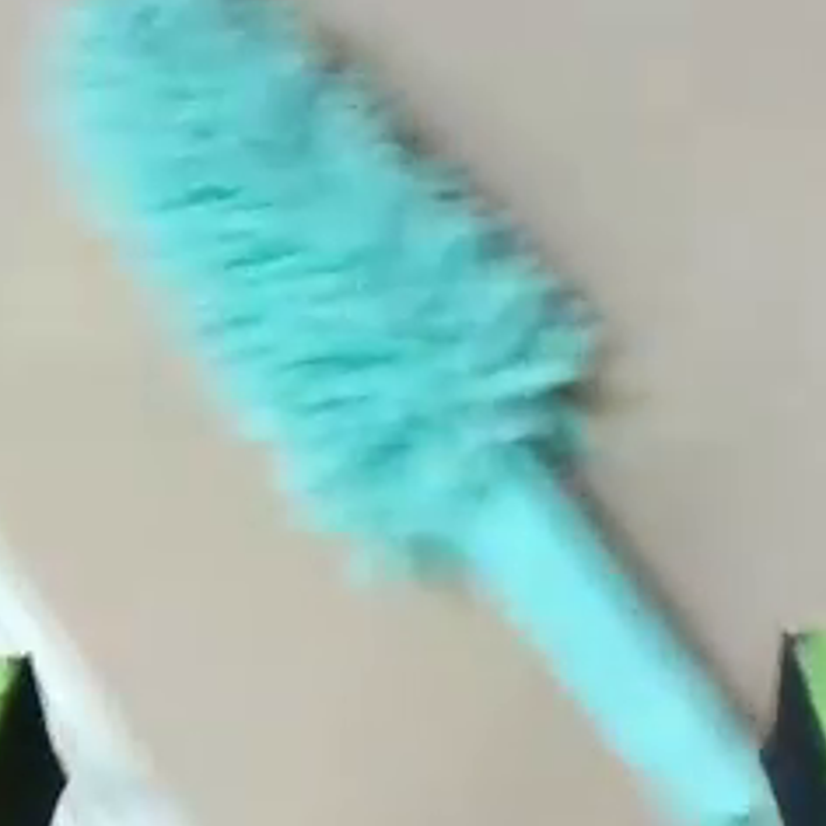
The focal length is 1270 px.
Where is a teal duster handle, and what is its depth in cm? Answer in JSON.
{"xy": [533, 540], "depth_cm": 35.2}
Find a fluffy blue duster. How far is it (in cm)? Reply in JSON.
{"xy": [376, 327], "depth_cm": 39.2}
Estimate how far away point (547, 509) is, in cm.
35.4
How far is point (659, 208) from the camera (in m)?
0.363
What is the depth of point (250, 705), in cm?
45.4
